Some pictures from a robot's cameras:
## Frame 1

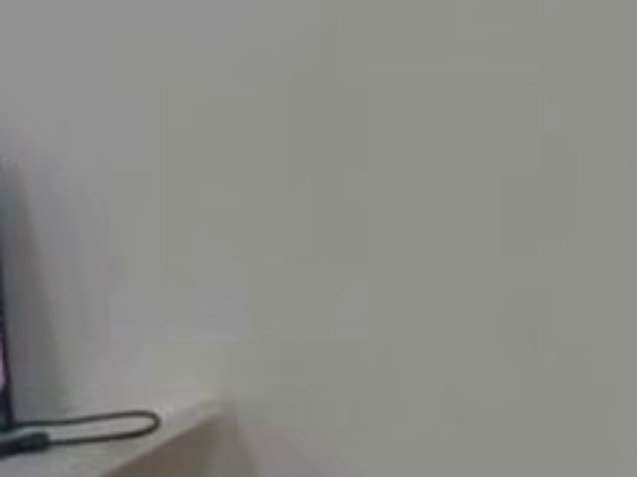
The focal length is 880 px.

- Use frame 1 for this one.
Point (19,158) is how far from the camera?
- 856 millimetres
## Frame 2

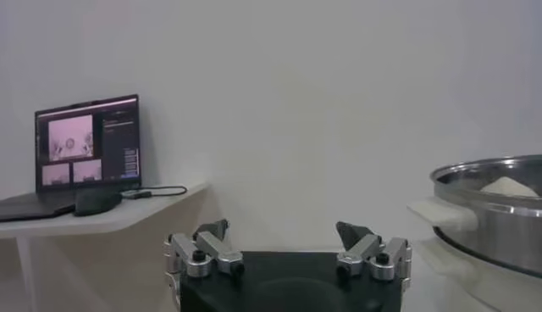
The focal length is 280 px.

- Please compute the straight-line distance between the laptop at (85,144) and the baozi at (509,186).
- 973 millimetres
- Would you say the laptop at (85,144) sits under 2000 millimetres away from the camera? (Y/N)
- Y
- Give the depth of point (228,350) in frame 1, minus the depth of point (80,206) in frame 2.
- 292 millimetres
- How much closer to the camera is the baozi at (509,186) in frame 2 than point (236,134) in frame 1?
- 415 millimetres
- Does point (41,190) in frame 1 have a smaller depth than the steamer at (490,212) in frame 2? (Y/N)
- N
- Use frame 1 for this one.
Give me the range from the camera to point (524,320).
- 715 millimetres
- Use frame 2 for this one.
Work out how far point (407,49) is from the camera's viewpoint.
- 675 millimetres
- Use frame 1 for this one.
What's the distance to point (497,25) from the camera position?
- 735 millimetres
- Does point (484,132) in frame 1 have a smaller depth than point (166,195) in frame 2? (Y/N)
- N
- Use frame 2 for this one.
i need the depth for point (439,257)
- 326 millimetres
